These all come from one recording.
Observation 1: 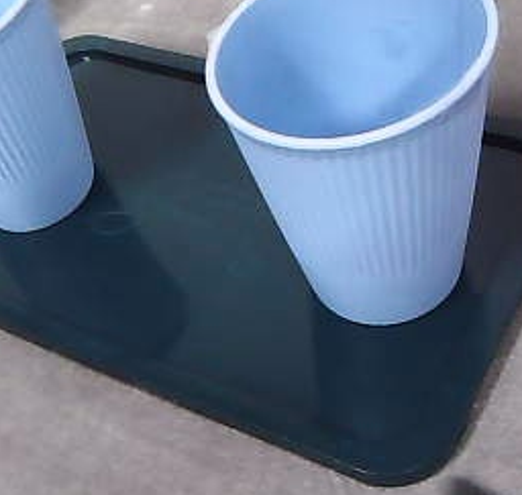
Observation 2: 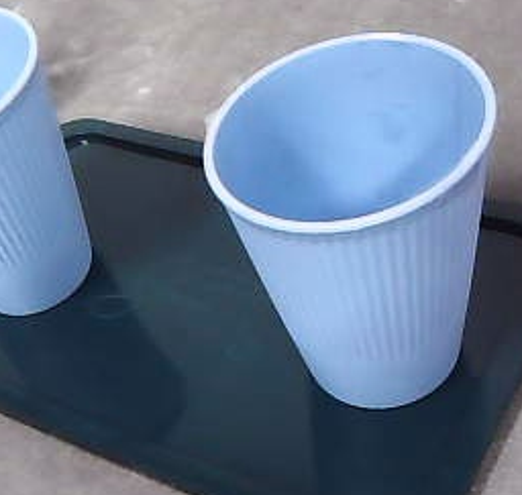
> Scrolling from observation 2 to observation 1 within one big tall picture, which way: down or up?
Down
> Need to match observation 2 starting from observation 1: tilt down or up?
Up
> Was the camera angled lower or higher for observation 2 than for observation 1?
Higher
